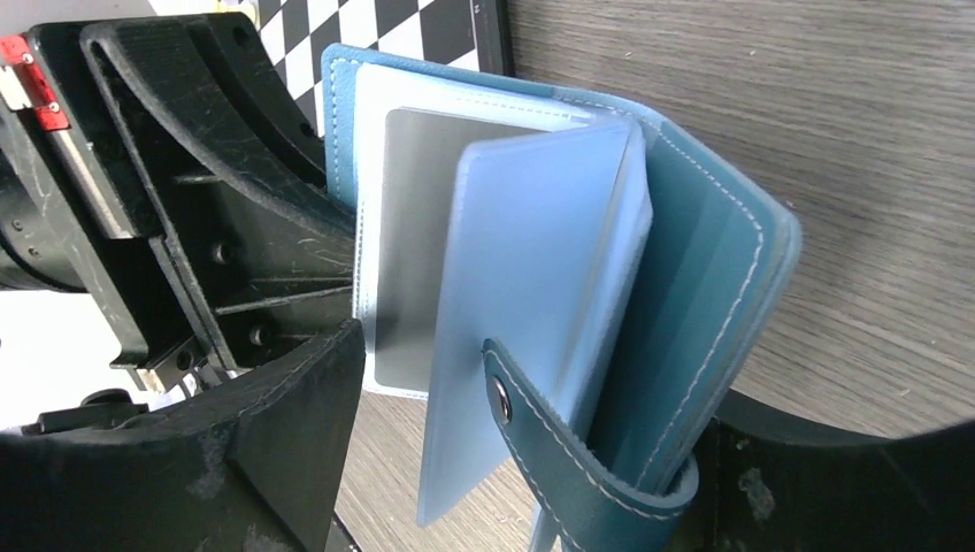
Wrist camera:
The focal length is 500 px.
For the part of the holder at x=701, y=286 to be kept by the crop, which half of the frame should be trimmed off, right or left?
=> Left
Viewed in portrait after an anticlockwise quarter-turn, does the holder at x=701, y=286 lie toward the top or bottom?
=> Top
